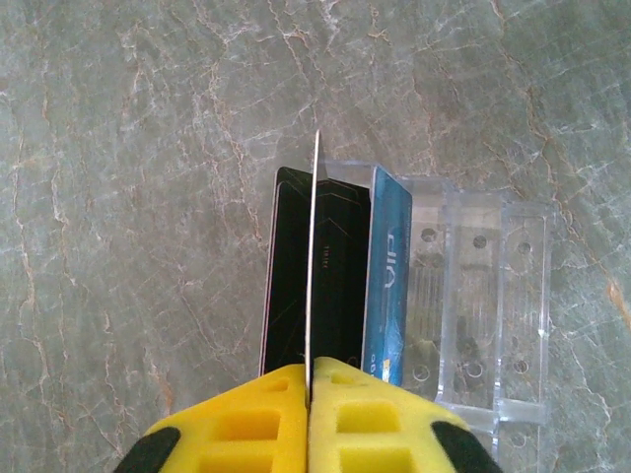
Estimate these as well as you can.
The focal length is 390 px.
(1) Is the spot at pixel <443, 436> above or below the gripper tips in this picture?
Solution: Below.
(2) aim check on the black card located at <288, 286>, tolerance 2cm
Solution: yes
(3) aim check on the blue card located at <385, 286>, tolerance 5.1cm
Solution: yes
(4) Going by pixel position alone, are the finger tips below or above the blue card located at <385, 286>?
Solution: Below.
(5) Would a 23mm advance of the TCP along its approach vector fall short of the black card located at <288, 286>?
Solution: yes
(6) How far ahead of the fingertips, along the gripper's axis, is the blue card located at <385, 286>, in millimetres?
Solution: Roughly 53mm.
